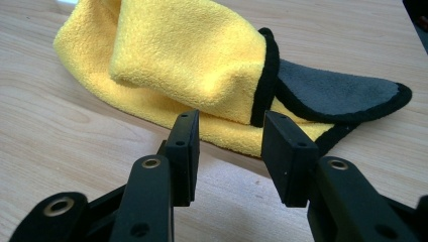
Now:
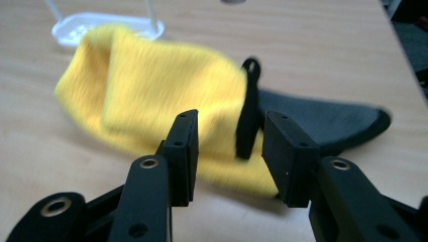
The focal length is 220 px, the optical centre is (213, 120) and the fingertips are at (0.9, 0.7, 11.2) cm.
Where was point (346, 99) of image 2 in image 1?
[362, 74]
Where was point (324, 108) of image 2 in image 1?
[342, 79]
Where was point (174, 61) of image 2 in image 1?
[191, 11]
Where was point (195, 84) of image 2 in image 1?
[212, 40]
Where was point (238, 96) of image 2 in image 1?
[258, 57]
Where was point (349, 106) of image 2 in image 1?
[368, 79]
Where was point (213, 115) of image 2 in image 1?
[232, 74]
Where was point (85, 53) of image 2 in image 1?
[88, 4]
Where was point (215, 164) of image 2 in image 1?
[229, 128]
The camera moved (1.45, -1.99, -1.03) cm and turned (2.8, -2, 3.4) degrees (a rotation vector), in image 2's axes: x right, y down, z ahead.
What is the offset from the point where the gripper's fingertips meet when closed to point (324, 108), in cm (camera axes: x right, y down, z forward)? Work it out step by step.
Same point in image 1: (342, 79)
Lens distortion: small
Without the rotation = (342, 79) rotated by (-2.8, 2, -3.4) degrees = (349, 81)
Disparity in y = 81 - 108 = -27 px
Pixels from centre = 81 - 120 = -39 px
Depth = (focal length × move down - pixels from centre × move ahead) / disparity = (220 × (-1.99) - (-39) × (-1.03)) / (-27) = (-437.8 - 40.17) / (-27) = -477.97 / (-27) = 17.7 cm
Right of the camera = (x - centre x) × depth / focal length = (324 - 213) × 17.7 / 220 = 8.9 cm
Down from the camera = (y - centre y) × depth / focal length = (108 - 120) × 17.7 / 220 = -1.0 cm
Offset = (right, down, depth) - fingertips = (8.9, -1.0, 17.7) - (0.9, 0.7, 11.2) = (8.0, -1.7, 6.5) cm
Between the fingers? no
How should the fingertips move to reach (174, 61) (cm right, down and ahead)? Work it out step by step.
Same point in image 1: (191, 11)
Lens distortion: small
Without the rotation = (191, 11) rotated by (-2.8, 2, -3.4) degrees = (193, 26)
Disparity in y = 26 - 61 = -35 px
Pixels from centre = 26 - 120 = -94 px
Depth = (focal length × move down - pixels from centre × move ahead) / disparity = (220 × (-1.99) - (-94) × (-1.03)) / (-35) = (-437.8 - 96.82) / (-35) = -534.62 / (-35) = 15.3 cm
Right of the camera = (x - centre x) × depth / focal length = (174 - 213) × 15.3 / 220 = -2.7 cm
Down from the camera = (y - centre y) × depth / focal length = (61 - 120) × 15.3 / 220 = -4.1 cm
Offset = (right, down, depth) - fingertips = (-2.7, -4.1, 15.3) - (0.9, 0.7, 11.2) = (-3.6, -4.8, 4.1) cm
Between the fingers? no
